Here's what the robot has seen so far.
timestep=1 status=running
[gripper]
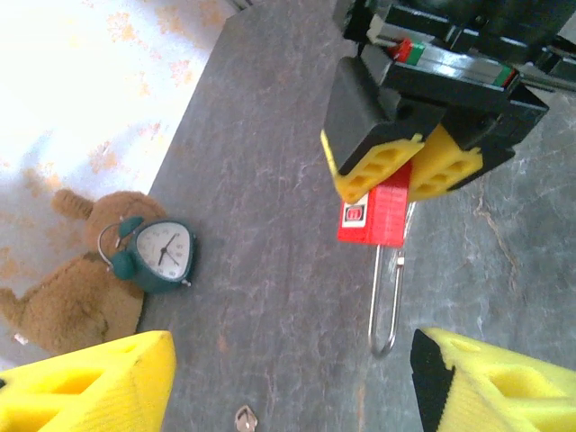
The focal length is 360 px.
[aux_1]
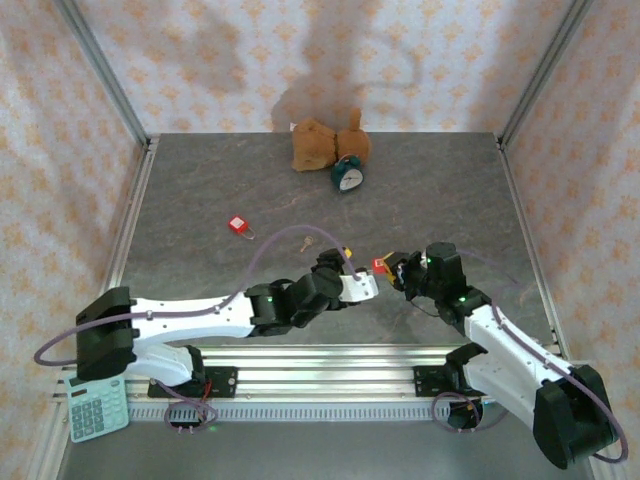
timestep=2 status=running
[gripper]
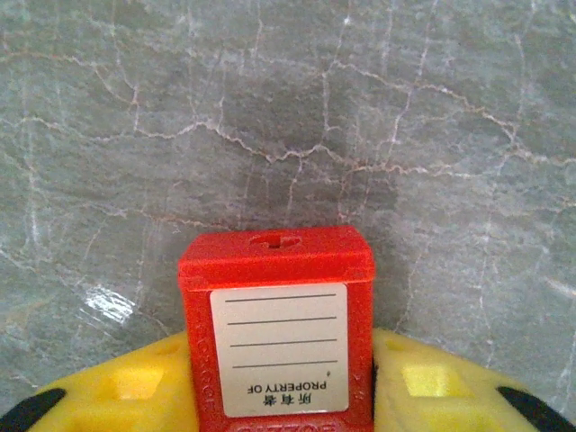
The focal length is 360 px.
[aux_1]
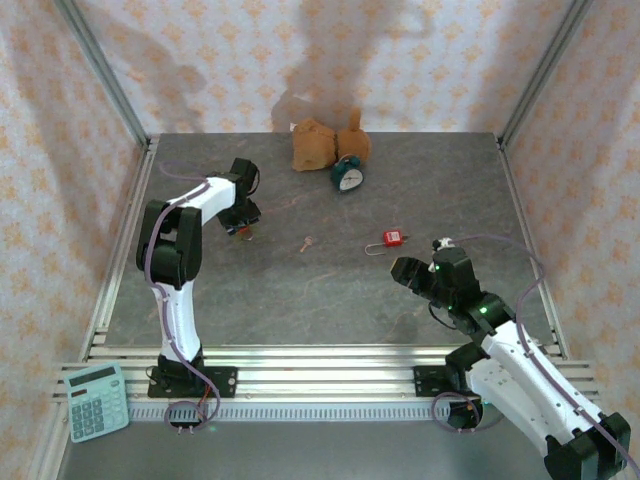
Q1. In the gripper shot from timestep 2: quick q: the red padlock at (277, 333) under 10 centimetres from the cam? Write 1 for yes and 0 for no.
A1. 1

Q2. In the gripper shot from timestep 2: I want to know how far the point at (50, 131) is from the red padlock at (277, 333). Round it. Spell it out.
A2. seven centimetres

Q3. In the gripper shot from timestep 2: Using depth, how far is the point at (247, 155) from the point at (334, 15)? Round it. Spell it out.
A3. four centimetres

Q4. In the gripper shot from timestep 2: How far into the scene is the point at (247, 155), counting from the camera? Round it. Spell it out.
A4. eight centimetres

